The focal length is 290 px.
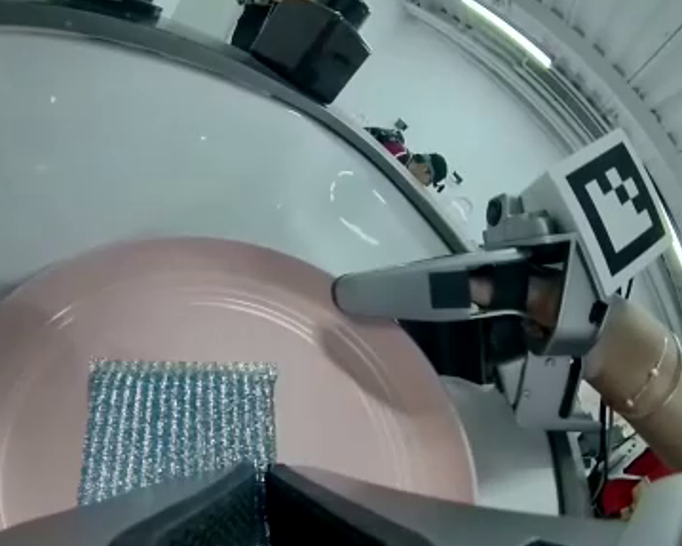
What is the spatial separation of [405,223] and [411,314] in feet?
0.435

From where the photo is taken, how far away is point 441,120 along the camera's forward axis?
397.4cm

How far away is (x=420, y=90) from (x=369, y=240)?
460.8 centimetres

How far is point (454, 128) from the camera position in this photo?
12.964 ft

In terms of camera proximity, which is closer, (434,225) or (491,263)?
(491,263)

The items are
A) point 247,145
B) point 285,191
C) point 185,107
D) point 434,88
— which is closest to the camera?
point 185,107

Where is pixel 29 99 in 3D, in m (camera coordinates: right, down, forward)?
(-0.111, -0.078, 0.065)

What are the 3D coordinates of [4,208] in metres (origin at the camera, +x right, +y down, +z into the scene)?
(-0.137, -0.038, 0.071)

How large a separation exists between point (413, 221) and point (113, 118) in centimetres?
24.0

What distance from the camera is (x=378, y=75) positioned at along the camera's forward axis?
401.9 centimetres

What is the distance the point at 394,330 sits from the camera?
17.8cm

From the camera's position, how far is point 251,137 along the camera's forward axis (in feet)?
0.622

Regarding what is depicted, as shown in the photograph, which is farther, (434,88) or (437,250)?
(434,88)

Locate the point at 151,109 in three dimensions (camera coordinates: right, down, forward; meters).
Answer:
(-0.088, -0.088, 0.118)

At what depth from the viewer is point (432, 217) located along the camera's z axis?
26.9 centimetres

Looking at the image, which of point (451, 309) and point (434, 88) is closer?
point (451, 309)

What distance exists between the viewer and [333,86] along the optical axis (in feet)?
0.823

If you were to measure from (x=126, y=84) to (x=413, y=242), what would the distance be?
24.0 cm

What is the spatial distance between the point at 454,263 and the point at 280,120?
0.512ft

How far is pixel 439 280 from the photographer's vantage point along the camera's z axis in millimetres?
154

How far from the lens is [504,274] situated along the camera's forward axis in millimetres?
153

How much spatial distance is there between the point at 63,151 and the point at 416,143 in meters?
4.598

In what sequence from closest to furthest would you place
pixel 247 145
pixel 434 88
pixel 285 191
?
pixel 247 145 → pixel 285 191 → pixel 434 88
